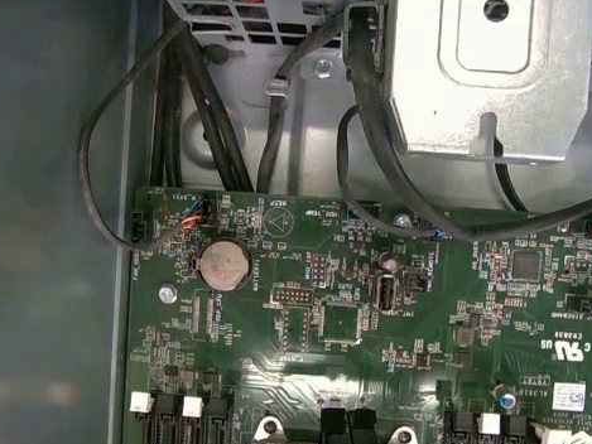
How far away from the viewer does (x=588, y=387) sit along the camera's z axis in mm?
197

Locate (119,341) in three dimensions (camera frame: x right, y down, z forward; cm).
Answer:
(-7.2, 4.9, 20.8)

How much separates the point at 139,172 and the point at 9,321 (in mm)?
90

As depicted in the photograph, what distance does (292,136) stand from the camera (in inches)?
8.70

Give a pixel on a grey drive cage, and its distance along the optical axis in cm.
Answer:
(489,40), 12.0 cm

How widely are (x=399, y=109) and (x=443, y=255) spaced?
3.78 inches

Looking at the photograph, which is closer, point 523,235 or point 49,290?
point 49,290

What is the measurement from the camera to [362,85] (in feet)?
0.44

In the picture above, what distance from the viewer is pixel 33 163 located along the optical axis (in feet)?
0.48

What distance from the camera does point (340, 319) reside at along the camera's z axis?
0.672 ft

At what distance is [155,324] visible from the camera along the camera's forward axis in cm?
21.1

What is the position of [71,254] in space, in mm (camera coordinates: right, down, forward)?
(-74, 11, 169)

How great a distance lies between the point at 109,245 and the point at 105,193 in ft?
0.07

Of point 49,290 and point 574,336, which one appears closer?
point 49,290

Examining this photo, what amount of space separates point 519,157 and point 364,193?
0.10m

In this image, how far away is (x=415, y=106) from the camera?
0.400ft

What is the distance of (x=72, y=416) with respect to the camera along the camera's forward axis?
17.5cm

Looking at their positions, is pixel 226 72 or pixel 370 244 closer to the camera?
pixel 370 244
